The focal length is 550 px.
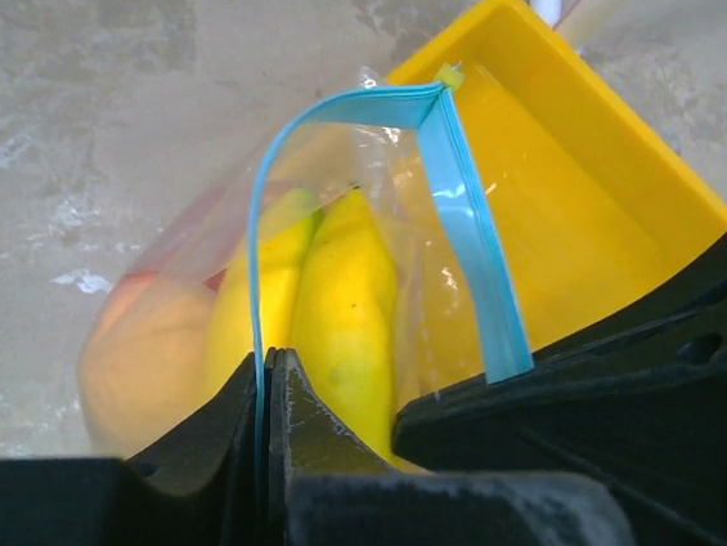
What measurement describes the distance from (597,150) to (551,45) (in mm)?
88

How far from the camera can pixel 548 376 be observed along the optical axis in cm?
14.0

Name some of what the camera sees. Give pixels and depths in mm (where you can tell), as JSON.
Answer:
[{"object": "yellow banana", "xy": [344, 318], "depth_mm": 177}, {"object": "peach-coloured fruit", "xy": [135, 363]}]

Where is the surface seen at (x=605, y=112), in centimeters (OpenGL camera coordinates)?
(17.0, 11.4, -40.9)

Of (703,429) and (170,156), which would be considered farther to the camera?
(170,156)

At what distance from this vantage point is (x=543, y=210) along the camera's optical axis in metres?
0.444

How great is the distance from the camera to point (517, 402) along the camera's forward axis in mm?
140

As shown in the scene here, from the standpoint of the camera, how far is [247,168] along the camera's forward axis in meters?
0.389

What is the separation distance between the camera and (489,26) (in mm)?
410

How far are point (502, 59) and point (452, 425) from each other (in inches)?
14.21

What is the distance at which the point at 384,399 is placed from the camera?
169mm

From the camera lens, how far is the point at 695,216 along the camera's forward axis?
0.415m

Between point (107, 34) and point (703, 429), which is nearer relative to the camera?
point (703, 429)

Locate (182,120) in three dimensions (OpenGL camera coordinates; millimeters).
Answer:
(-133, 112, -392)

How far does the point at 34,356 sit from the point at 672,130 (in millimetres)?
526

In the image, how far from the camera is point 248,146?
0.400 meters

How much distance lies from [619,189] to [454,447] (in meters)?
0.360

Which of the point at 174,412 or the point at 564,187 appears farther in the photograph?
the point at 564,187
